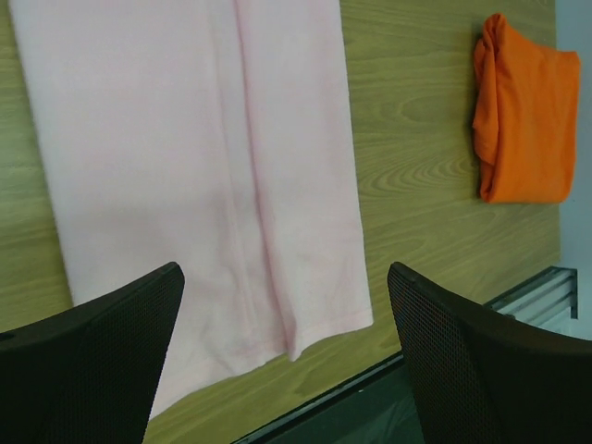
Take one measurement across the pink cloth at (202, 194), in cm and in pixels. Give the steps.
Real size: about 24.1 cm
Opposite edges: (53, 210), (355, 178)
Size in the image = sqrt((355 - 53)^2 + (210 - 178)^2) = 304 px
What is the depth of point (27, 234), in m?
0.21
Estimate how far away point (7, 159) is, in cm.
20.3
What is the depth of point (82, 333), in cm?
8.2
